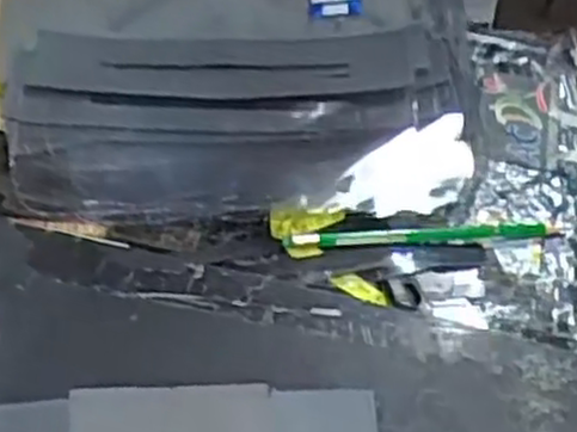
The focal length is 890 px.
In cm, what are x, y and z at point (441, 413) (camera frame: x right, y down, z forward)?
(6.8, 8.8, 39.9)

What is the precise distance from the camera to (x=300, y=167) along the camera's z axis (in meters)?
0.504

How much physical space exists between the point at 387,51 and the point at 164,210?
0.161 m

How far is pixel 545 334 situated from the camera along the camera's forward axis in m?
0.459

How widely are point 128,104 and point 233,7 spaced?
9.8cm

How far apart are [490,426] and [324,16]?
27.6 centimetres

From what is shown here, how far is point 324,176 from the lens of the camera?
50.3 cm

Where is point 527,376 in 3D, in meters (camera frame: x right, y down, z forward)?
(0.112, 0.075, 0.420)

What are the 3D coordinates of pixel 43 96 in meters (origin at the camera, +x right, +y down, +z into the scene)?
(-0.144, -0.071, 0.522)

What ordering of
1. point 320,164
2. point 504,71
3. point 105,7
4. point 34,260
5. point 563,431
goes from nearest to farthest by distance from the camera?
1. point 563,431
2. point 34,260
3. point 320,164
4. point 105,7
5. point 504,71

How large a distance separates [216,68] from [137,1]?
8.3cm

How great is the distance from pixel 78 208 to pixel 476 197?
0.232m

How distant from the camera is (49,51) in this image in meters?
0.538

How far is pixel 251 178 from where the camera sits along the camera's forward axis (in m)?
0.500

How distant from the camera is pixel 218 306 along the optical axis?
434 mm

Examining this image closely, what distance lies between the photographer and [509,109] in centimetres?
60.0

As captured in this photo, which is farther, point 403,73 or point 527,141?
point 527,141

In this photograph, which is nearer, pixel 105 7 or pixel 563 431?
pixel 563 431

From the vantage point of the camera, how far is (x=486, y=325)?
452 mm

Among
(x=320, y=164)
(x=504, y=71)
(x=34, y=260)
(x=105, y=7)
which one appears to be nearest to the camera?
(x=34, y=260)

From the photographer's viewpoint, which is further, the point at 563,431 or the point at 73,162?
the point at 73,162

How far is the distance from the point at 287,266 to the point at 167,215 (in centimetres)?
7.7

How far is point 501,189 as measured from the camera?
53.8cm
